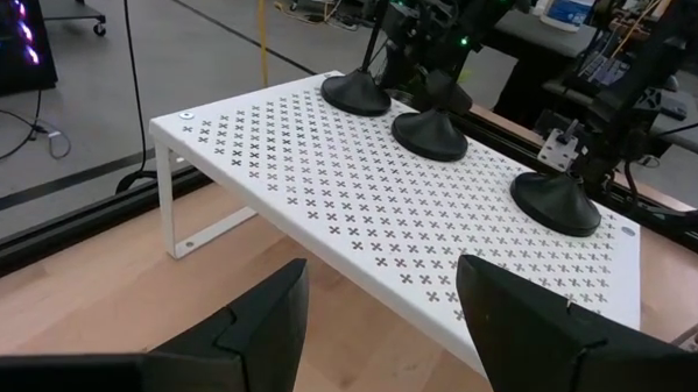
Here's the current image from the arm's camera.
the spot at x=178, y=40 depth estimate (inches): 114
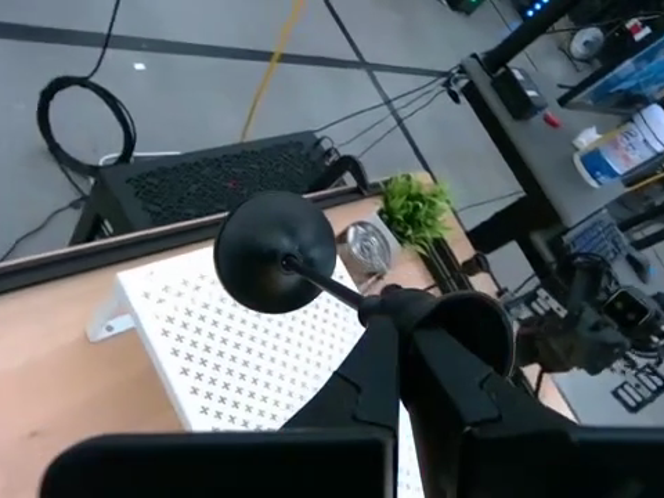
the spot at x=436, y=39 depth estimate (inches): 143
